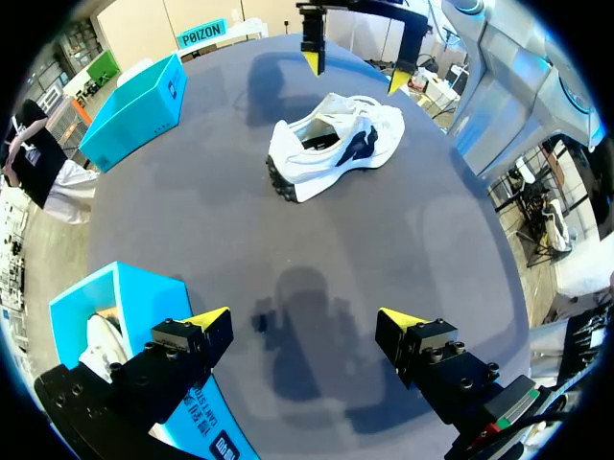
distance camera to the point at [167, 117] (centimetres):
35.8
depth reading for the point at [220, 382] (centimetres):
22.1
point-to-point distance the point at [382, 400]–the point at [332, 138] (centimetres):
42.6
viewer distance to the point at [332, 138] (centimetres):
31.1
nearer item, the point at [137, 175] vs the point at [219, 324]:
point at [219, 324]
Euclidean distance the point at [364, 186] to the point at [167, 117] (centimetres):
49.5
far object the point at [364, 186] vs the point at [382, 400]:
point at [364, 186]
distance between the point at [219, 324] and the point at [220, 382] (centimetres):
23.1
